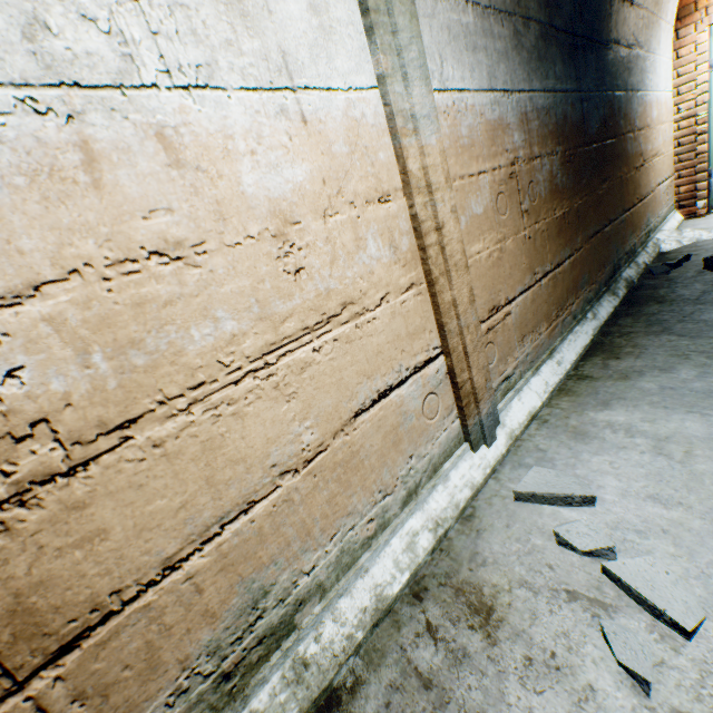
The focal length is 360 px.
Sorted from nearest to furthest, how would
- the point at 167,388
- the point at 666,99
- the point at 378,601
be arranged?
the point at 167,388, the point at 378,601, the point at 666,99

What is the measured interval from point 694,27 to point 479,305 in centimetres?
548

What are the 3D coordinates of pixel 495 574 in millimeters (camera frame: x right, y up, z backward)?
(473, -743, -1216)

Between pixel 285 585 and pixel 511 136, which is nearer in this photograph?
pixel 285 585

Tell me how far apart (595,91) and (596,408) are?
238 centimetres

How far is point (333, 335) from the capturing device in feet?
3.66

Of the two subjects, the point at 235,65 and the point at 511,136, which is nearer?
the point at 235,65

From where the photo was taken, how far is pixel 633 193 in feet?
11.3

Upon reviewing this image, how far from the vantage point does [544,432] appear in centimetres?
180

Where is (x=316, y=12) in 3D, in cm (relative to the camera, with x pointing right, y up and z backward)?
(-11, 99, -103)

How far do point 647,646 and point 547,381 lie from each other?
1391 millimetres

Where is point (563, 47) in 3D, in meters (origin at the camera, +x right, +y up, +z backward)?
(1.27, 1.90, -2.19)

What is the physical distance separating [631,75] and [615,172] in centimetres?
102

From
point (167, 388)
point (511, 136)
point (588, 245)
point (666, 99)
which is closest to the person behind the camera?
point (167, 388)

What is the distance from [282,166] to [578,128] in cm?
246

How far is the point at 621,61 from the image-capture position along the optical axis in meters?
2.99

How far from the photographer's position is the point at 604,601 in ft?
3.43

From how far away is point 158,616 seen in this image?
2.69 ft

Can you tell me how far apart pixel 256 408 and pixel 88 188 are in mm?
593

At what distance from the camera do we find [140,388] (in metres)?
0.78

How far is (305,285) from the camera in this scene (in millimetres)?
1041

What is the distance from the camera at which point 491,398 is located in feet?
5.64

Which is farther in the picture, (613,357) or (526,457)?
(613,357)
